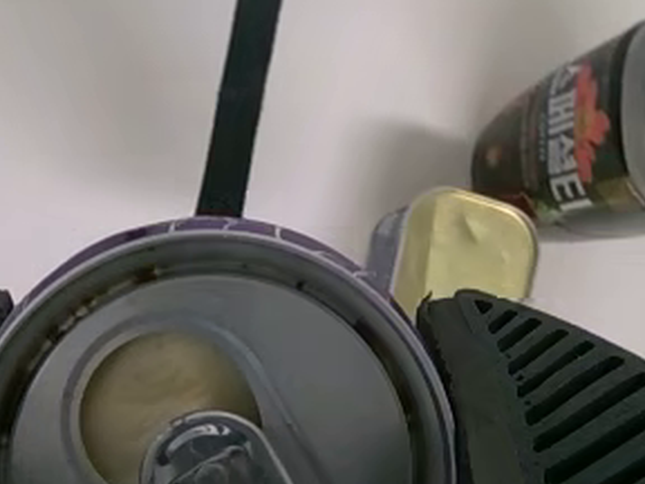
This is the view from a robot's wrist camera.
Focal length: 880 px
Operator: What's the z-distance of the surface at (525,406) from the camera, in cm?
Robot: Maybe 9.4 cm.
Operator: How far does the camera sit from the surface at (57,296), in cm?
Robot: The surface at (57,296) sits about 9.7 cm away.
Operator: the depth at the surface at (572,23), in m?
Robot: About 0.415 m.
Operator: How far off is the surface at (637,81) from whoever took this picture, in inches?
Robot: Estimated at 11.0 in.
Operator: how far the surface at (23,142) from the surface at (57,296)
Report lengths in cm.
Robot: 26.5 cm or so.
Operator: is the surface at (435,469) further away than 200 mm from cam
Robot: no
